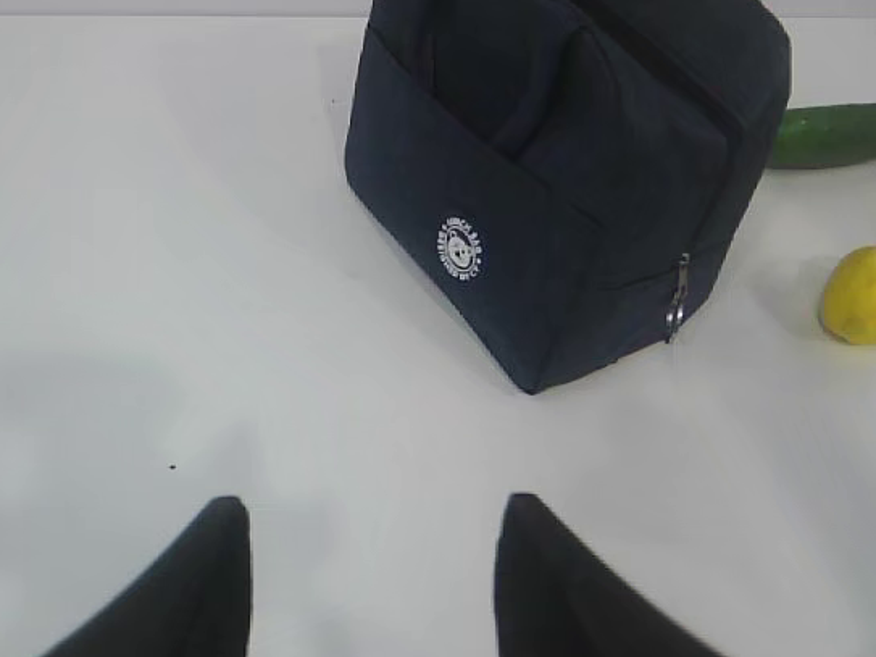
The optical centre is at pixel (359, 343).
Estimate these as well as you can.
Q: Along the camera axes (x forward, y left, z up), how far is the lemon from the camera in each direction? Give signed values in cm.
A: [46.1, -28.3, 2.8]
